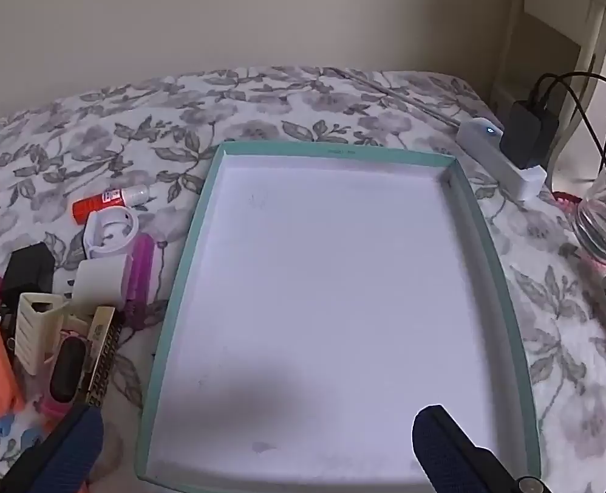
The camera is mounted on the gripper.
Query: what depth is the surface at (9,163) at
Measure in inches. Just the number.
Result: 15.5
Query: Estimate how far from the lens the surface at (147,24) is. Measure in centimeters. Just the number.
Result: 48.0
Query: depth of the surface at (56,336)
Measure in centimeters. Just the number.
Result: 20.9
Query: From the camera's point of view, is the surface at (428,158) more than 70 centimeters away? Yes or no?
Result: No
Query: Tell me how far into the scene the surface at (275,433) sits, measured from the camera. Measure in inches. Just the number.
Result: 7.7
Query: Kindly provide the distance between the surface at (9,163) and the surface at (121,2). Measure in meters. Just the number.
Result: 0.302
